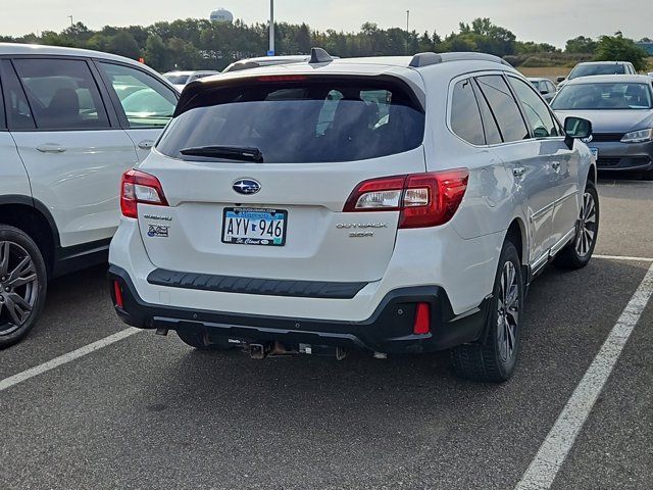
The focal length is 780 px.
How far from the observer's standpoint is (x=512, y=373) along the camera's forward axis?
4.34 m

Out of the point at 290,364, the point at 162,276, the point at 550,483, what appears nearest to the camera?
the point at 550,483

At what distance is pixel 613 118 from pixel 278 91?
9684mm

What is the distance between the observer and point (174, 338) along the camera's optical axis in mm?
5109

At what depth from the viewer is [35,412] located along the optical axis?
399 cm

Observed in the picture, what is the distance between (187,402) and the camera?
4090 mm

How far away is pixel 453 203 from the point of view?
11.4 ft

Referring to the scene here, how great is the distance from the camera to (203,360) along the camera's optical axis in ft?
15.4

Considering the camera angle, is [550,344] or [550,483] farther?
[550,344]

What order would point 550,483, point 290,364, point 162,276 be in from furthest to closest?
point 290,364 → point 162,276 → point 550,483

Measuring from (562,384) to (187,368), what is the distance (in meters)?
2.13

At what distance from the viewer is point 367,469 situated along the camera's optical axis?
3359 mm

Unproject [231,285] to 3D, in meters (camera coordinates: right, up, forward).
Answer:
(-0.44, -0.19, 3.59)

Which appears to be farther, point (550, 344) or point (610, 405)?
point (550, 344)

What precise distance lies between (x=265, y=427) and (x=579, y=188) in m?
3.44

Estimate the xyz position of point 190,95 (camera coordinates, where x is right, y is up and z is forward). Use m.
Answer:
(-0.72, 0.79, 4.10)

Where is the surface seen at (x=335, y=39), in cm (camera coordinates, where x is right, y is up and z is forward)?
(63, 1501, 5678)

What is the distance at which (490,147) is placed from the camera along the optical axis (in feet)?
13.7

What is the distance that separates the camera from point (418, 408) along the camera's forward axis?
3963 millimetres

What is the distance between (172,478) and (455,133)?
6.76ft

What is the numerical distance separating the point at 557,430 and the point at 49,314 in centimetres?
375

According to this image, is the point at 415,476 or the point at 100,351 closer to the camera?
the point at 415,476

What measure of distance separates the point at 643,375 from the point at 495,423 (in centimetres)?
108
